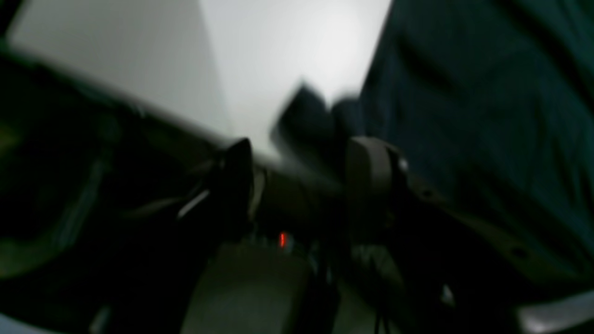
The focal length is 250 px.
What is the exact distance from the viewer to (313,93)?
0.209 meters

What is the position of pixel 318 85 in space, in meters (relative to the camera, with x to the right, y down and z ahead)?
(0.013, -0.071, 0.211)

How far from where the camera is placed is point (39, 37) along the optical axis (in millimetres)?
166

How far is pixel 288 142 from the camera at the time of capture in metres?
0.201

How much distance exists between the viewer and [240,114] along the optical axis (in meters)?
0.195

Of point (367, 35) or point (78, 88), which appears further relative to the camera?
point (367, 35)

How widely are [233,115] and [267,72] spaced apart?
45mm

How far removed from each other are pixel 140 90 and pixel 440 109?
25.5cm

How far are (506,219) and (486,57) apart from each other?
0.541 feet

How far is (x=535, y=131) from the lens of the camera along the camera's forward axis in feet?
0.859

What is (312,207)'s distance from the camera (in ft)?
0.598

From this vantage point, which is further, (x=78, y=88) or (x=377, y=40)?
(x=377, y=40)

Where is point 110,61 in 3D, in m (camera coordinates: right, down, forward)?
(-0.135, -0.077, 0.176)

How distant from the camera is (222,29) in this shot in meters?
0.195

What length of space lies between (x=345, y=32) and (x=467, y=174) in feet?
0.551

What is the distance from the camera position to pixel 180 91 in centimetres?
18.6

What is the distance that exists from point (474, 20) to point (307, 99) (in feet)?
0.660

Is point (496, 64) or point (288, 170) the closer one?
point (288, 170)

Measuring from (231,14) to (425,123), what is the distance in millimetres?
186

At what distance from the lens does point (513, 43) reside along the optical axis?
0.864 ft

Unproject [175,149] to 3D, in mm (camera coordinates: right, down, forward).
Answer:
(-85, -14, 170)
